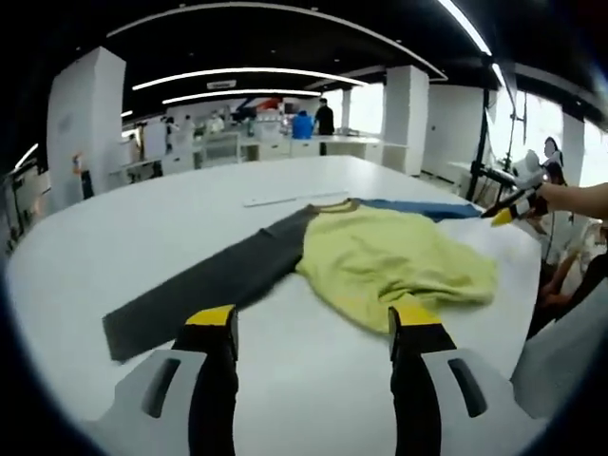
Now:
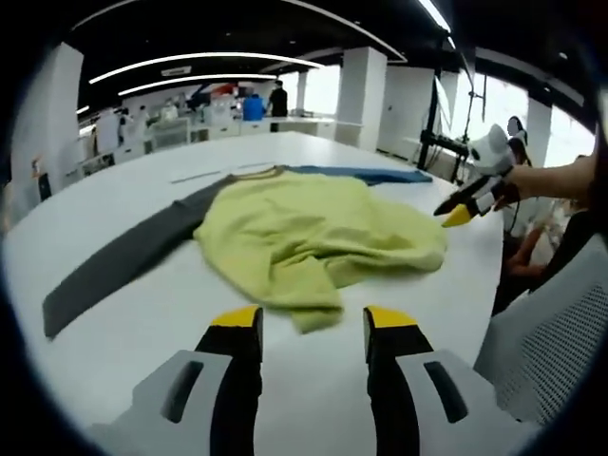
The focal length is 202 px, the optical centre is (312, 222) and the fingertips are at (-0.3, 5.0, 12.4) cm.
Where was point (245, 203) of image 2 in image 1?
[336, 239]
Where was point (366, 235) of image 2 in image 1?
[444, 275]
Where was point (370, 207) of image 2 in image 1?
[439, 246]
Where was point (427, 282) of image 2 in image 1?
[483, 313]
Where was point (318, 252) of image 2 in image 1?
[412, 289]
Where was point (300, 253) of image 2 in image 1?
[397, 290]
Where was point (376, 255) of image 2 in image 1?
[453, 292]
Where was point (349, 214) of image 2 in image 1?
[425, 253]
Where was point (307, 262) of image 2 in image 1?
[405, 298]
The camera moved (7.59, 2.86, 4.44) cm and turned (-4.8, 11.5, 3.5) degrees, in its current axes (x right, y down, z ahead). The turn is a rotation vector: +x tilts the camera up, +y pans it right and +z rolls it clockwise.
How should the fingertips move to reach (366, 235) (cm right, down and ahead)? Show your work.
In image 1: (444, 275)
Lens distortion: too large to triangulate
Estimated depth ≈ 23.6 cm
Right of the camera = (x − centre x) × depth ÷ focal length = (366 − 312) × 23.6 ÷ 202 = 6.3 cm
Down from the camera = (y − centre y) × depth ÷ focal length = (235 − 222) × 23.6 ÷ 202 = 1.5 cm
Offset = (right, down, depth) − fingertips = (6.3, 1.5, 23.6) − (-0.3, 5.0, 12.4) = (6.6, -3.5, 11.2) cm
Is that point where the fingertips would close? no
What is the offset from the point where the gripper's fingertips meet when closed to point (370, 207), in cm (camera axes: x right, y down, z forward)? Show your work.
In image 1: (439, 246)
Lens distortion: too large to triangulate
Estimated depth ≈ 29.7 cm
Right of the camera ≈ 8.7 cm
Down from the camera ≈ -2.3 cm
Offset = (right, down, depth) − fingertips = (8.7, -2.3, 29.7) − (-0.3, 5.0, 12.4) = (9.0, -7.3, 17.3) cm
Is that point where the fingertips would close? no
